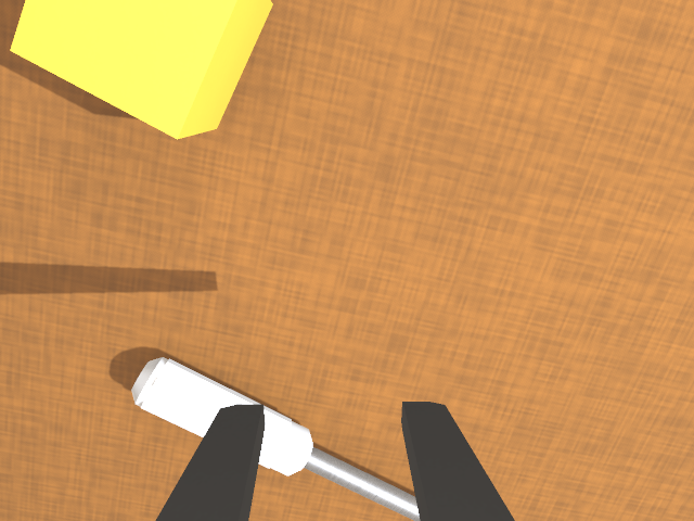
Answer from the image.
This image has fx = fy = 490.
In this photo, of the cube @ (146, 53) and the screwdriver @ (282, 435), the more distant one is the screwdriver.
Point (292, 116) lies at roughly 13.3 centimeters from the camera.
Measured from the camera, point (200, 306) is 15.0 centimeters away.
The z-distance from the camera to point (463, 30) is 12.7 centimeters.
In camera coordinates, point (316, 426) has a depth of 16.5 centimeters.
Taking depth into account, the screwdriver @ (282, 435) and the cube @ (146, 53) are 11.1 centimeters apart.
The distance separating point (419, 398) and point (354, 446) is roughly 2.9 centimeters.
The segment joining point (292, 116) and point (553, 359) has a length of 11.1 centimeters.
